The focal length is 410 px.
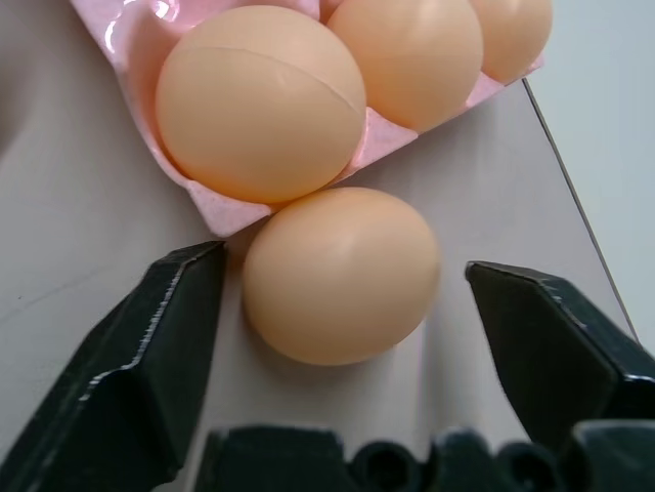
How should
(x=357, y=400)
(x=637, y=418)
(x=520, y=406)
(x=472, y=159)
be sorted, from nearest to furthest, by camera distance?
(x=637, y=418)
(x=520, y=406)
(x=357, y=400)
(x=472, y=159)

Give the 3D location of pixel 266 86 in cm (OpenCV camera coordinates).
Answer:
(-1.0, -2.7, 7.1)

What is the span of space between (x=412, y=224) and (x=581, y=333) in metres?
0.04

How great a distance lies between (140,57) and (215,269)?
4.5cm

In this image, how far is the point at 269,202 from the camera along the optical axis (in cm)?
8.5

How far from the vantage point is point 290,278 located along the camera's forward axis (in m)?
0.08

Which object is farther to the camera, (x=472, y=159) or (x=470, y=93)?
(x=472, y=159)

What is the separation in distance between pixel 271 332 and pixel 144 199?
0.145 feet

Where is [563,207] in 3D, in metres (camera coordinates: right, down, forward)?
(0.099, -0.015, 0.165)

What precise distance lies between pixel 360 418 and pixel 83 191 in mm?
84

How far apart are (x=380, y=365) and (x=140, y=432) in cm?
6.3

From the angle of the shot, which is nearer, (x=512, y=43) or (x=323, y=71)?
(x=323, y=71)

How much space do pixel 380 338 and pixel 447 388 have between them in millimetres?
43

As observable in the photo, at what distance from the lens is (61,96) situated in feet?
0.30

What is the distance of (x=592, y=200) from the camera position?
0.17 metres

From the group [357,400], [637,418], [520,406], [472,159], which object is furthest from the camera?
[472,159]

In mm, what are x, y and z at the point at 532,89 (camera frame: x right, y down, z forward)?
(94, -69, 181)

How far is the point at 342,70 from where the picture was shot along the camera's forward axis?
0.256ft

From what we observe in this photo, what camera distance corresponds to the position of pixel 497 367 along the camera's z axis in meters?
0.09

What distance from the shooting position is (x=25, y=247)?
3.24 inches

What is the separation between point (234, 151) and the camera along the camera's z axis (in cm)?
7.4

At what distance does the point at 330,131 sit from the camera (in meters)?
0.08

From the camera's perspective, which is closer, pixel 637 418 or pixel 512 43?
pixel 637 418
